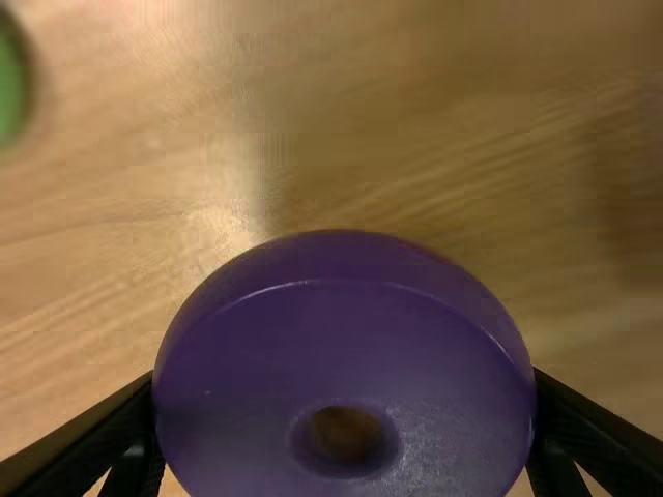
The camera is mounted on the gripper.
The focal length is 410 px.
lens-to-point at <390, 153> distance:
12.8 cm
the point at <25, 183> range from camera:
13.6 cm
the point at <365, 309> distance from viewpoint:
6.8 cm
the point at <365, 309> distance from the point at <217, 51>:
9.4 cm
